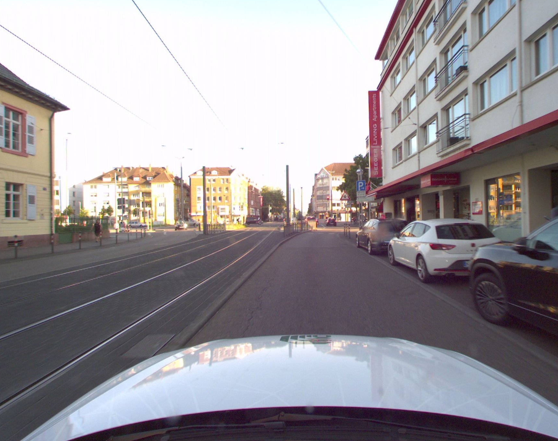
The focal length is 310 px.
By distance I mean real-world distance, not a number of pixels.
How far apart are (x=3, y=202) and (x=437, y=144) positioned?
23.1 meters

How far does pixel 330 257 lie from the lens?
1205 centimetres

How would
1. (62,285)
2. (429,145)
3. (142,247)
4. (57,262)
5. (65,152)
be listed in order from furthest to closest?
(65,152), (142,247), (429,145), (57,262), (62,285)

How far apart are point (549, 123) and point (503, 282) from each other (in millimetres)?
4686

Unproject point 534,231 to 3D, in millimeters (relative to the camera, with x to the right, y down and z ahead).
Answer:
(2997, 127, 3435)

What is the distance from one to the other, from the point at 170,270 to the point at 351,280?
17.3ft

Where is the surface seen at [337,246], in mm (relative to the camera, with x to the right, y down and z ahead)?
(3181, 1362, 16327)

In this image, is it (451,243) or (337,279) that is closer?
(451,243)

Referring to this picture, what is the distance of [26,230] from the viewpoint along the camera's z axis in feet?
63.4

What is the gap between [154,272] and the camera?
907 cm

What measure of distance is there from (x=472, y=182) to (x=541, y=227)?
33.5ft

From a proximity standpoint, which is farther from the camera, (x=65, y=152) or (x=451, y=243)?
(x=65, y=152)

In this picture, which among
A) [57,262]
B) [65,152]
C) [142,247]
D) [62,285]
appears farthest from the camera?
[65,152]

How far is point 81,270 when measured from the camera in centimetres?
1012

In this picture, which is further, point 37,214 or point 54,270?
point 37,214

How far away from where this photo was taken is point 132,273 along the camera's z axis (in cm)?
889

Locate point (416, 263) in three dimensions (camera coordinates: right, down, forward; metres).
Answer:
(3.41, 1.05, 7.48)

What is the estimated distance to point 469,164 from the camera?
11.2 m

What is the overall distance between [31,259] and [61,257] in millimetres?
1053

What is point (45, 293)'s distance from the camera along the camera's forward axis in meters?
6.77

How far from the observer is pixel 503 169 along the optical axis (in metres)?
10.2

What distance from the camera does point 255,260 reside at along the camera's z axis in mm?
11073

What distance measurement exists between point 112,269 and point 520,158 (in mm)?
13170
